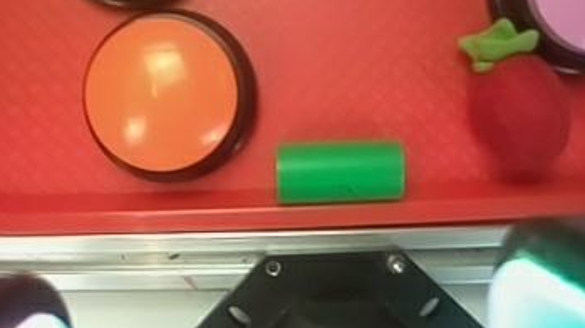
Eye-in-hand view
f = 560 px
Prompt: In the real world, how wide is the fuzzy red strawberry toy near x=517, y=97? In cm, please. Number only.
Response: 4.5

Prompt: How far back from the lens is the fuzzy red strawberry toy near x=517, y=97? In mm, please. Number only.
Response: 255

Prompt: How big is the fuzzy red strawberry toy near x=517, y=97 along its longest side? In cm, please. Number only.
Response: 7.1

